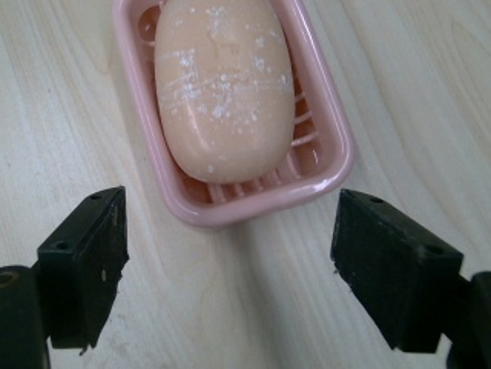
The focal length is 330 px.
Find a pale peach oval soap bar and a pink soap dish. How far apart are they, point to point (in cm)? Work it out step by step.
Pale peach oval soap bar: pixel (223, 76), depth ≈ 13.4 cm
Pink soap dish: pixel (207, 205), depth ≈ 14.1 cm
Gap across the image ≈ 5.3 cm
Depth gap = 14.1 − 13.4 = 0.7 cm
Total distance = √(gap across the image² + depth gap²) = √(5.3² + 0.7²) = 5.3 cm
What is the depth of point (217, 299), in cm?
16.5
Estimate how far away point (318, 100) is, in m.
0.15
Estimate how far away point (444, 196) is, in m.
0.17
